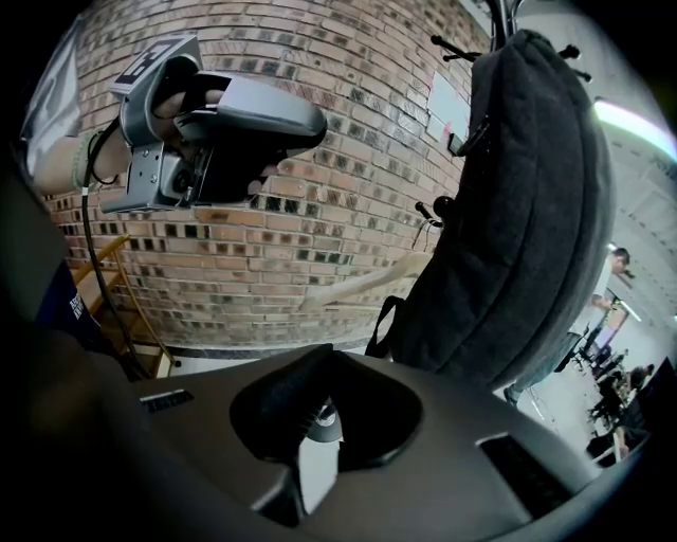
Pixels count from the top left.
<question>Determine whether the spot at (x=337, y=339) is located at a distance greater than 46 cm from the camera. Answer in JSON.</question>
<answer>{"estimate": true}</answer>
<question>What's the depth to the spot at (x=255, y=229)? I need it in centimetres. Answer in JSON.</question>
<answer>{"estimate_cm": 50.8}</answer>
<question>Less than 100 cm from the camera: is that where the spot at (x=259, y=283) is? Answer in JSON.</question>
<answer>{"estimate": true}</answer>
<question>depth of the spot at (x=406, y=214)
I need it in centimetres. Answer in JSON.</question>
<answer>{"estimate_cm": 67.1}</answer>
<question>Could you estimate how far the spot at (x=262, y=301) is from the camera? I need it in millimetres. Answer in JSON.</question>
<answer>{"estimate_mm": 686}</answer>
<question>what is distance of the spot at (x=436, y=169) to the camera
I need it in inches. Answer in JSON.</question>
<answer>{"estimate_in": 23.0}</answer>
